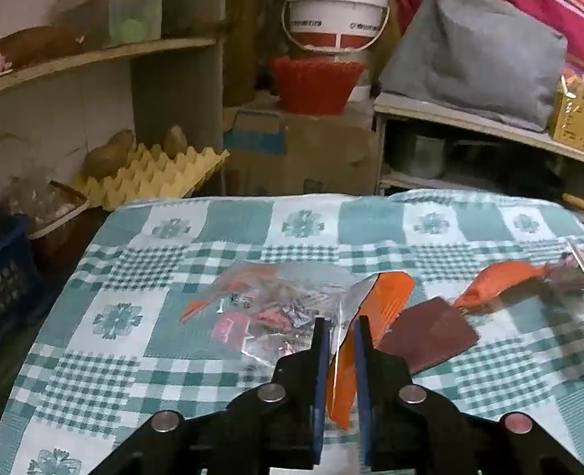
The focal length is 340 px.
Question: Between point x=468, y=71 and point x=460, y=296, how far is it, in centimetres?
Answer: It's about 71.2 centimetres.

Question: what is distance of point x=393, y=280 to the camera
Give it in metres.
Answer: The camera is 0.148 metres from point x=393, y=280.

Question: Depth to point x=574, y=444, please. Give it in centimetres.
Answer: I'd estimate 14.6 centimetres.

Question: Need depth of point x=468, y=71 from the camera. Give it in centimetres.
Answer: Depth: 71.7 centimetres.

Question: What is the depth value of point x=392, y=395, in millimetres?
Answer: Roughly 73 millimetres.

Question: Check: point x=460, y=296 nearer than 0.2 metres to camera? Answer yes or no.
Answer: No

